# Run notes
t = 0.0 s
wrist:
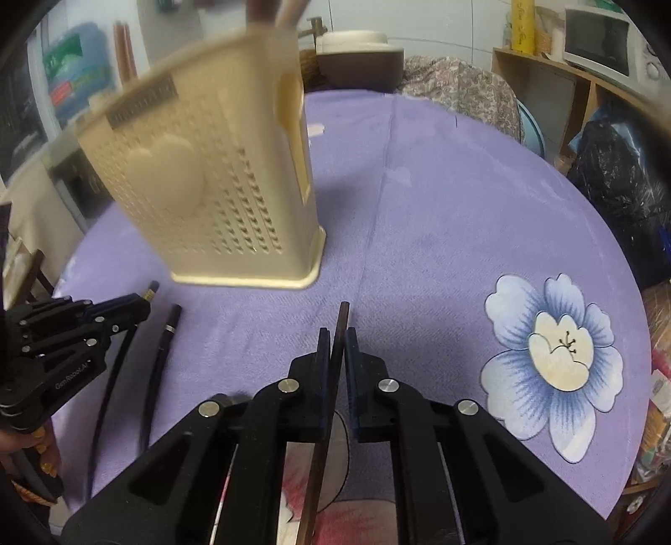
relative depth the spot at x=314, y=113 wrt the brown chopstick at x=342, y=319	26cm.
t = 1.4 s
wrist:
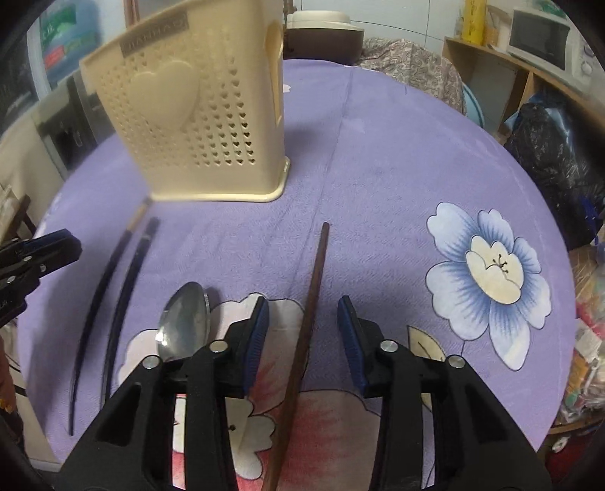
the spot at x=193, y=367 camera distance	6cm.
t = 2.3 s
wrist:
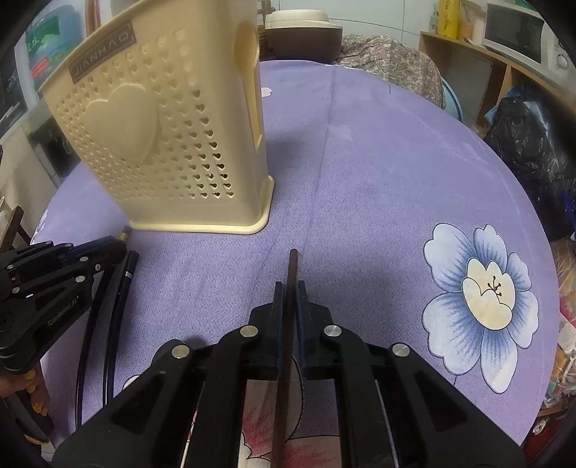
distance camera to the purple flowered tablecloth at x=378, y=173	19cm.
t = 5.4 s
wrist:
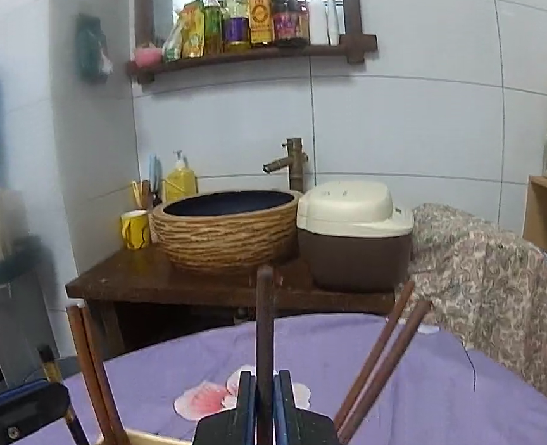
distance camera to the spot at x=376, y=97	109cm.
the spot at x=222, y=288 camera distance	81cm.
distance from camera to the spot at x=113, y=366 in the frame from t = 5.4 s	52cm.
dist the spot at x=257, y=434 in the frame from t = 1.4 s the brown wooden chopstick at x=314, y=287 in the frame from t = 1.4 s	9cm.
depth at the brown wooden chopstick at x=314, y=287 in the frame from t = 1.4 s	14cm.
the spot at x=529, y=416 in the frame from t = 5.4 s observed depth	35cm.
